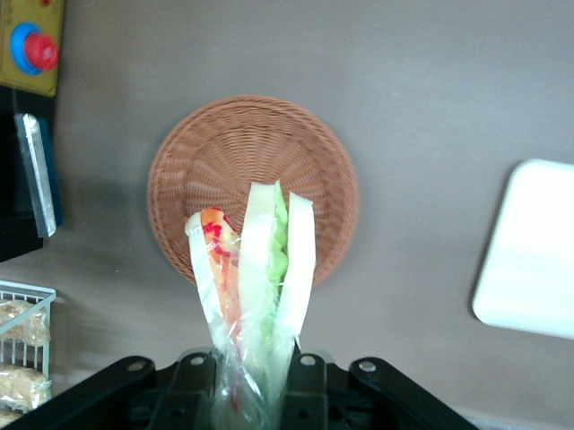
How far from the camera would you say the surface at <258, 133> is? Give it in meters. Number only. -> 0.506
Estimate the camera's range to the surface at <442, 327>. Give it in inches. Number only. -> 22.6
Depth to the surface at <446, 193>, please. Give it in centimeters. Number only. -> 52.7
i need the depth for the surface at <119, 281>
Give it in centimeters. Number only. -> 57.6
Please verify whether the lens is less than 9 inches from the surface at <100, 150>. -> No.
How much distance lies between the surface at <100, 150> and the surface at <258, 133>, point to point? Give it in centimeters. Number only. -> 24.5
